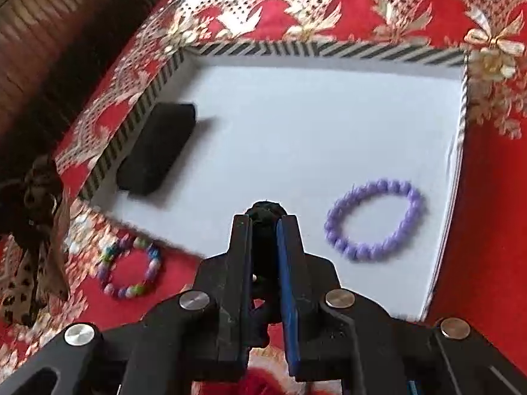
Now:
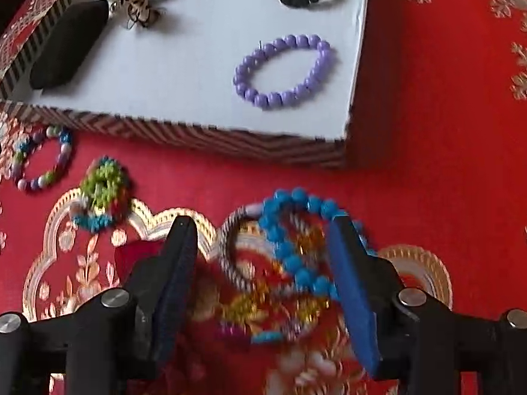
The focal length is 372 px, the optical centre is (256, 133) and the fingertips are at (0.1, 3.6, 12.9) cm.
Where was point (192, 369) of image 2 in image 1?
out of view
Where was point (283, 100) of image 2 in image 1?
[371, 255]
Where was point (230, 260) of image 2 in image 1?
out of view
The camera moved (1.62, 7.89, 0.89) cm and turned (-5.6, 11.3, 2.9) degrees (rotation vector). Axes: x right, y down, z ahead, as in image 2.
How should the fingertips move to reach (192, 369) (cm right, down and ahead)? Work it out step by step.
In image 1: out of view, so can't triangulate
Depth ~ 17.2 cm
Right of the camera ~ -3.5 cm
Down from the camera ~ 13.0 cm
Offset = (right, down, depth) - fingertips = (-3.5, 13.0, 17.2) - (0.1, 3.6, 12.9) = (-3.6, 9.4, 4.3) cm
Would closing now pinch that exact spot? no
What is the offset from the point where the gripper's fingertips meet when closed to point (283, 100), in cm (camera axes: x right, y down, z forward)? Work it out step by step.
In image 1: (371, 255)
Lens distortion: too large to triangulate
Depth ~ 24.6 cm
Right of the camera = (x - centre x) * depth / focal length = (283 - 256) * 24.6 / 372 = 1.8 cm
Down from the camera = (y - centre y) * depth / focal length = (100 - 133) * 24.6 / 372 = -2.2 cm
Offset = (right, down, depth) - fingertips = (1.8, -2.2, 24.6) - (0.1, 3.6, 12.9) = (1.7, -5.8, 11.7) cm
Would closing now pinch that exact spot? no
